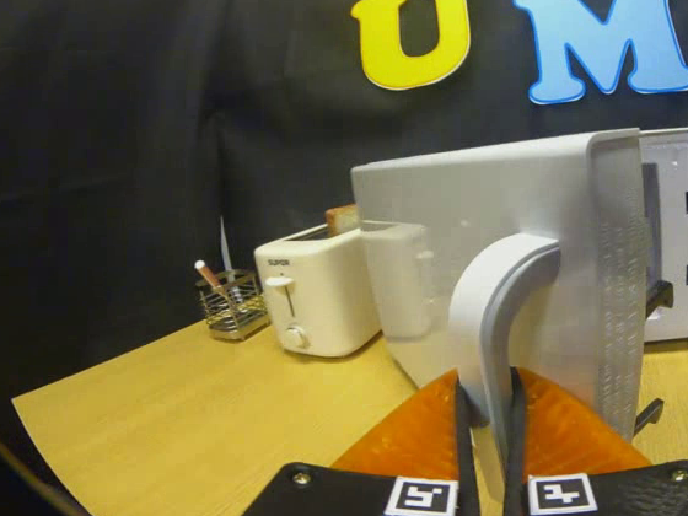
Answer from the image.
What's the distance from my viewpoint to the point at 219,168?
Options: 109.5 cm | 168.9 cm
109.5 cm
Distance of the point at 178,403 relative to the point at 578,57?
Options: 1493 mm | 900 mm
900 mm
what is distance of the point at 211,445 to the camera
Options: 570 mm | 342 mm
342 mm
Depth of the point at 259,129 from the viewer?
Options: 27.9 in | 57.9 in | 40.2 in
40.2 in
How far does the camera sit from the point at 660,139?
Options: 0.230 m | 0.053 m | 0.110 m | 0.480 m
0.230 m
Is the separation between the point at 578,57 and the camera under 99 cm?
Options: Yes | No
Yes
